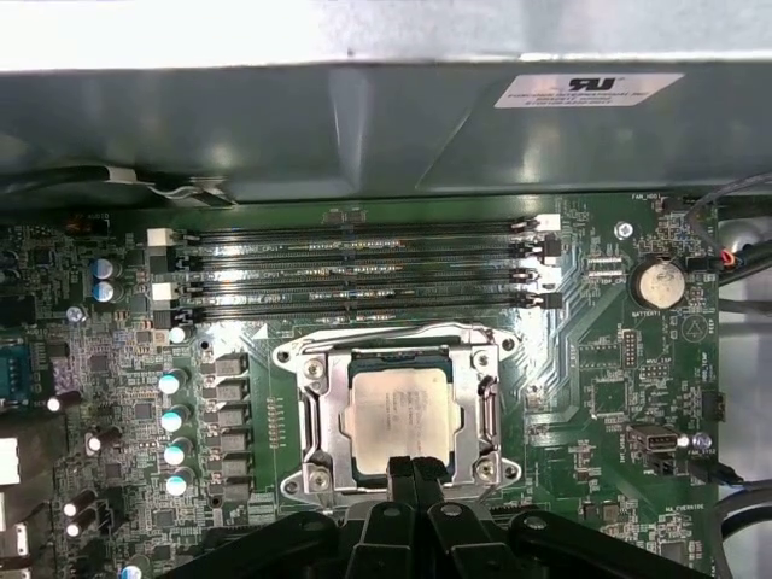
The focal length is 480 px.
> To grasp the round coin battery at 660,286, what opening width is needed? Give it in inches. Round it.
Roughly 1in.
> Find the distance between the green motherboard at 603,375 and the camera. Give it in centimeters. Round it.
About 21cm.
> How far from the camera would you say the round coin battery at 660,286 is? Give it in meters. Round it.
It's 0.20m away.
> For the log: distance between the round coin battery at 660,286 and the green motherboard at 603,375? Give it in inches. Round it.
Roughly 2in in a straight line.
